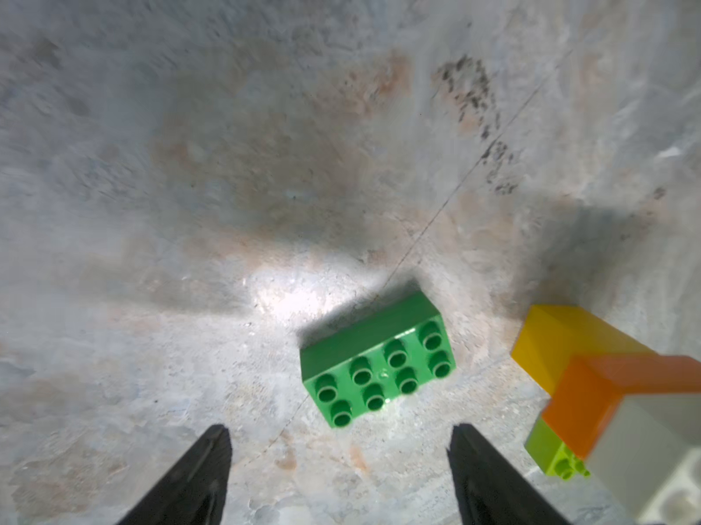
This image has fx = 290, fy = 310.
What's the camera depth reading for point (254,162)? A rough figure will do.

10cm.

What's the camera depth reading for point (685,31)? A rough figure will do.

12cm.

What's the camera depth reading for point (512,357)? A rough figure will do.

17cm.

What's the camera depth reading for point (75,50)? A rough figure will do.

8cm.

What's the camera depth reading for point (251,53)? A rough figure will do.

9cm.

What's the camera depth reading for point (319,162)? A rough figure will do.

11cm.

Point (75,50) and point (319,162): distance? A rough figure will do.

8cm.

